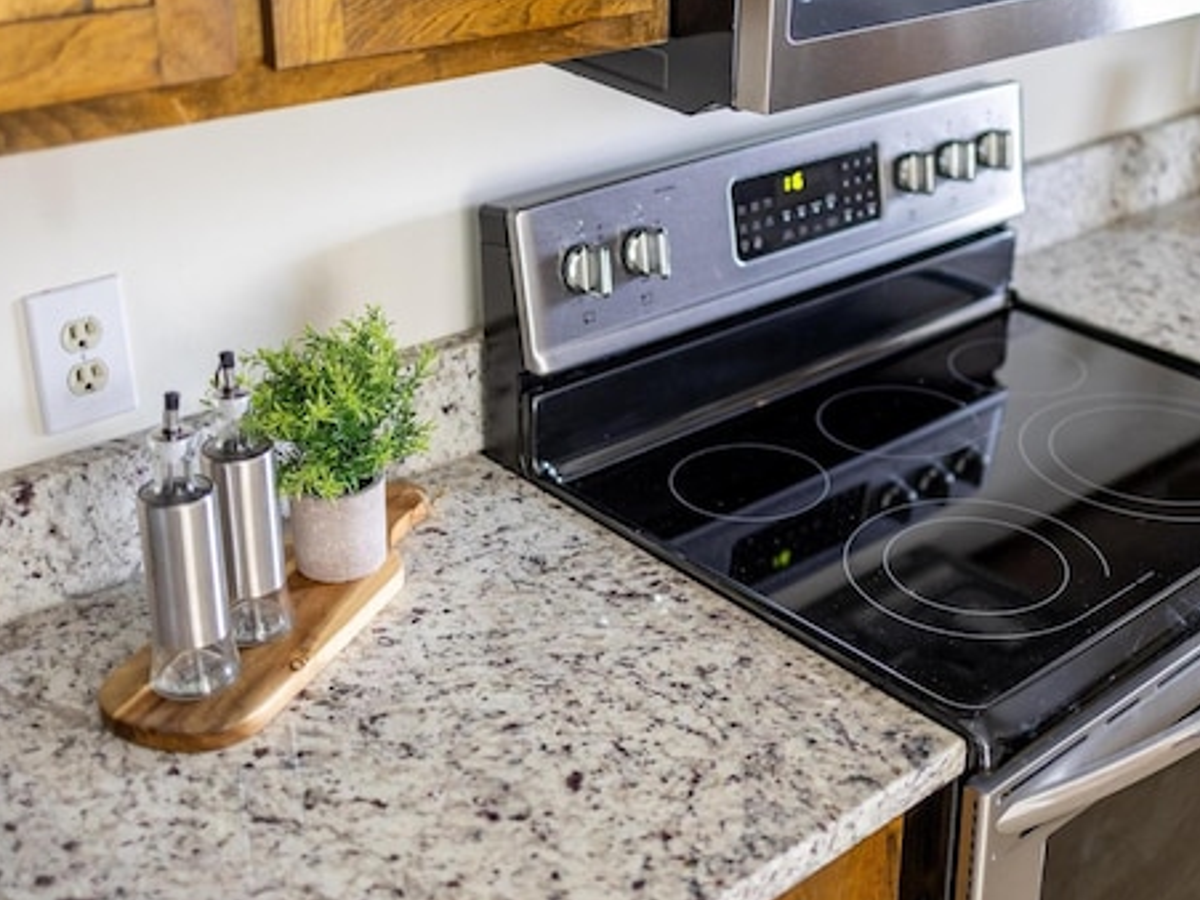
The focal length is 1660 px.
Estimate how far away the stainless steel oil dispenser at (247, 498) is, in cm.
115.2
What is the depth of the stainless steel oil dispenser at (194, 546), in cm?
108.8
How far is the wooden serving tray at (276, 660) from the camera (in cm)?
115.9
